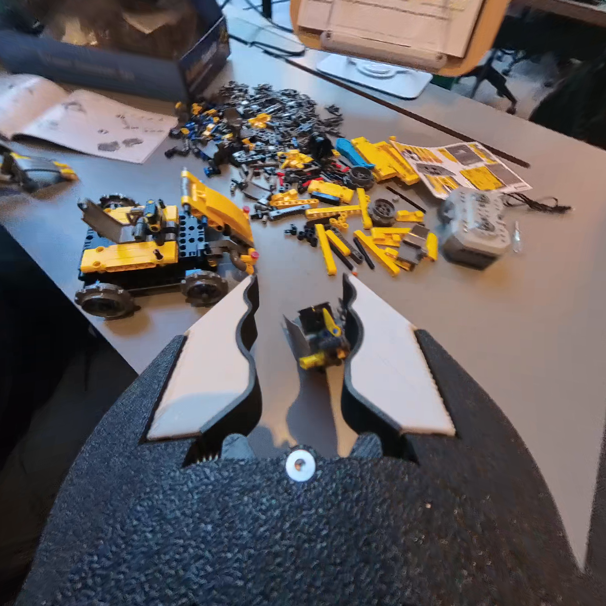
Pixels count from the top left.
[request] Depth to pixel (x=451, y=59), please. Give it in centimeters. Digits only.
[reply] 43.2
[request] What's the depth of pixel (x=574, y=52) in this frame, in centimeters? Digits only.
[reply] 110.8
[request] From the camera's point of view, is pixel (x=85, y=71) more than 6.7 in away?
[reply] Yep.
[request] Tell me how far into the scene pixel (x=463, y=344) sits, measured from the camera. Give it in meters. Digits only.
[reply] 0.243
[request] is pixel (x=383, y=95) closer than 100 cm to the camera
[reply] Yep.
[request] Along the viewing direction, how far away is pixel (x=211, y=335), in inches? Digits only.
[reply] 3.6
